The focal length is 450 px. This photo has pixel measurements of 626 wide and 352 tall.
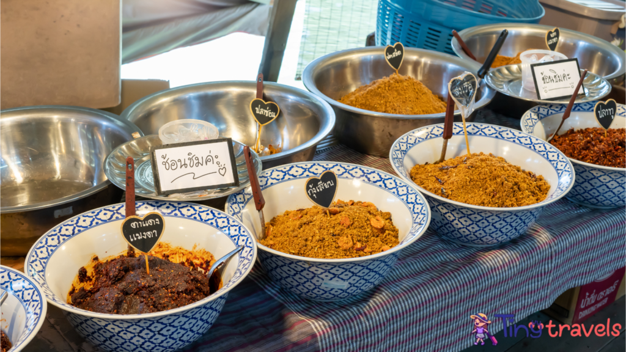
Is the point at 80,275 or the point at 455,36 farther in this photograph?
the point at 455,36

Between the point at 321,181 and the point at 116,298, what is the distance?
434mm

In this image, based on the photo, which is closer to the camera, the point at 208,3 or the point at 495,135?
the point at 495,135

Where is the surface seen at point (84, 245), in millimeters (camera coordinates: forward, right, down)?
(771, -387, 119)

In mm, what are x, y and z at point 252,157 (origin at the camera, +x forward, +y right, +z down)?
(989, -132, -41)

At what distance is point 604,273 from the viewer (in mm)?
1312

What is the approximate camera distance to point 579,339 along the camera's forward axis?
173 cm

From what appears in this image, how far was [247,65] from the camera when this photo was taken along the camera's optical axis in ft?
13.3

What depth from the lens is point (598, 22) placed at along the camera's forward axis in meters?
2.59

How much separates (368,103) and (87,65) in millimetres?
814

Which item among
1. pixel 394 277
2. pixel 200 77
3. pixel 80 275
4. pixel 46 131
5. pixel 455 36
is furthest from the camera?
pixel 200 77

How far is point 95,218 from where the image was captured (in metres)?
0.80

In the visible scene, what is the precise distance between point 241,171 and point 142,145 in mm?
241

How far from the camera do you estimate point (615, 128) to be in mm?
1374

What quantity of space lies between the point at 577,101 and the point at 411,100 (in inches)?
19.4

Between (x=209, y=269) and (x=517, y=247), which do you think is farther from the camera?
(x=517, y=247)

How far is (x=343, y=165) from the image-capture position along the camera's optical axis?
104cm

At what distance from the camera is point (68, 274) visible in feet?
2.42

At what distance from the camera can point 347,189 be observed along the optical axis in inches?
40.3

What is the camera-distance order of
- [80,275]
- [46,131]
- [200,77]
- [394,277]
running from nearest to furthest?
1. [80,275]
2. [394,277]
3. [46,131]
4. [200,77]

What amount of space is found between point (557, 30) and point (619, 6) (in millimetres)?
1209

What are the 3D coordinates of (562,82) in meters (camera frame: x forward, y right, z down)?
(1.37, 0.75, -0.28)

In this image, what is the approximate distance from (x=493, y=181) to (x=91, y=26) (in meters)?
1.10
